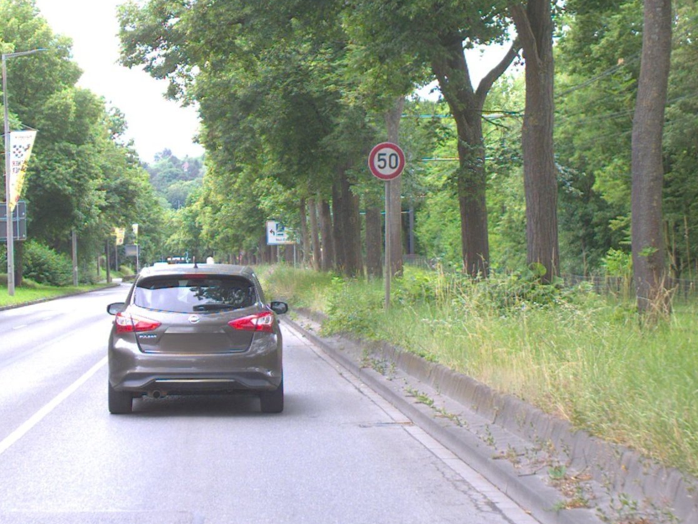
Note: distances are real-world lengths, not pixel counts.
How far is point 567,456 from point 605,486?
37 centimetres

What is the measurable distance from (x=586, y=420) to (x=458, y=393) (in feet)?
23.6

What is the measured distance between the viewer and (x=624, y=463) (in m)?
12.6

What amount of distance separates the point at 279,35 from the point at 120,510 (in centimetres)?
2148

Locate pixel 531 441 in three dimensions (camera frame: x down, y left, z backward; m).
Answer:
(1.36, -1.39, -16.41)

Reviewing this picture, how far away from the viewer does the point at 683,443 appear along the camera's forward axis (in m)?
11.4

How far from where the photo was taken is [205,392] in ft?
66.8

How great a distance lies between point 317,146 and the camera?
72.0 meters

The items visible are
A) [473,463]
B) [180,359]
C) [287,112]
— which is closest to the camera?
[473,463]

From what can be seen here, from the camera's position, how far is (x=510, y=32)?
33.6 meters

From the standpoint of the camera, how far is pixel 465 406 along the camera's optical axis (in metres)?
20.6

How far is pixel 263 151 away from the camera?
66659mm

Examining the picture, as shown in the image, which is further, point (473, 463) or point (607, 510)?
point (473, 463)

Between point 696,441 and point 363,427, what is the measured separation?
914cm

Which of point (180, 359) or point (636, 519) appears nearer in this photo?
point (636, 519)

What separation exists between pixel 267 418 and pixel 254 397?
251 millimetres

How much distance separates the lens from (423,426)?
2017 centimetres

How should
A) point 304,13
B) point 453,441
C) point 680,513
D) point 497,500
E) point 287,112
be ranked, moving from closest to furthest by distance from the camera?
1. point 680,513
2. point 497,500
3. point 453,441
4. point 304,13
5. point 287,112

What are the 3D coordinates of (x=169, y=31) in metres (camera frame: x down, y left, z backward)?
(-4.15, 3.24, -38.75)

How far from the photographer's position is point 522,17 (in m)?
31.7

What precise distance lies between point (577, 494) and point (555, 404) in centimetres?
233

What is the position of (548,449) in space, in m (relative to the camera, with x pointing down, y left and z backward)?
(1.34, -1.44, -15.50)

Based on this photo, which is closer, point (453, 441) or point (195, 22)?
point (453, 441)
